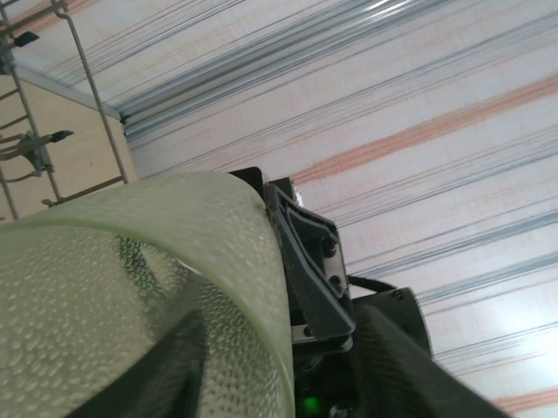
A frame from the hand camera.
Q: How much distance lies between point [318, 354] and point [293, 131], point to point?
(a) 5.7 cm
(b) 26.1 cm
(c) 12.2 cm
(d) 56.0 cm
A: d
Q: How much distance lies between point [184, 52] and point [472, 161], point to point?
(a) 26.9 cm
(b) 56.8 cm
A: b
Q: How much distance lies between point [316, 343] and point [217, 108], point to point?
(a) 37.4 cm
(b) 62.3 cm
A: b
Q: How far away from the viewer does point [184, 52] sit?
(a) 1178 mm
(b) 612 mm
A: b
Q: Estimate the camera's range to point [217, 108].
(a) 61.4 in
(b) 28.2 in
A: b
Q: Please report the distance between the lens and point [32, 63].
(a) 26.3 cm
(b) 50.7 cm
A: b
